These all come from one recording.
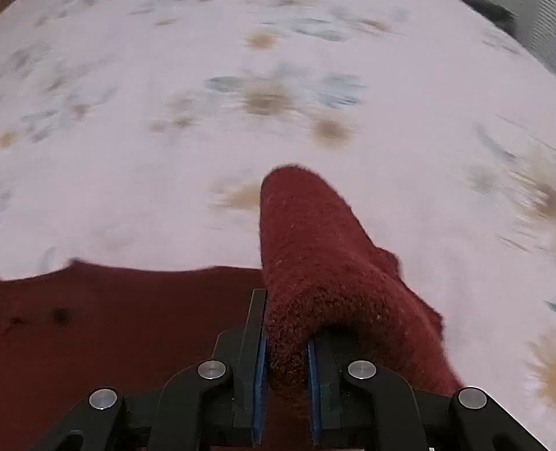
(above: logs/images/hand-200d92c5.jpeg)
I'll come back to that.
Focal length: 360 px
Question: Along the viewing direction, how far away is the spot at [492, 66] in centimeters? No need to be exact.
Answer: 46 centimeters.

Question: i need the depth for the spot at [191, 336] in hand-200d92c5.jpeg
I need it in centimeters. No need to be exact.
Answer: 30 centimeters.

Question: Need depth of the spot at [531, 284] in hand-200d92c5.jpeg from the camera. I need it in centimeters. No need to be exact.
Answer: 28 centimeters.

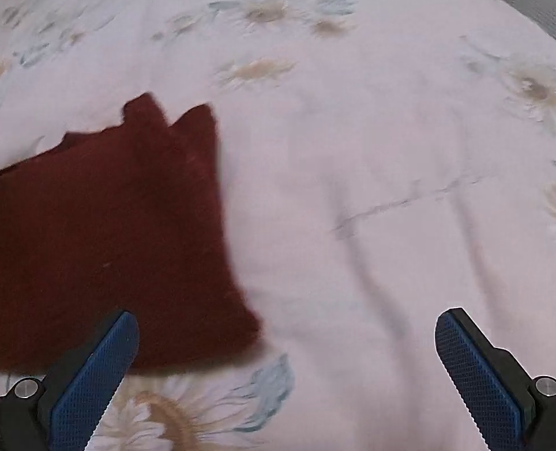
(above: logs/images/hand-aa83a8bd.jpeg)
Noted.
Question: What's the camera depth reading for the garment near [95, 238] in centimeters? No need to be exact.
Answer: 25 centimeters.

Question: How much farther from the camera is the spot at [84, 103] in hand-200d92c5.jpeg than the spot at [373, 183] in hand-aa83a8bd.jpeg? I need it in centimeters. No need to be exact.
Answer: 31 centimeters.

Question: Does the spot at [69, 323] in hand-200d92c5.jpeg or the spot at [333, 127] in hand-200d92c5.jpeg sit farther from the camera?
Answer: The spot at [333, 127] in hand-200d92c5.jpeg.

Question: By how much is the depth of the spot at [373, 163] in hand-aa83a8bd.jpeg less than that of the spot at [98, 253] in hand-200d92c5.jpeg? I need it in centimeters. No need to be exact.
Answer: 10 centimeters.

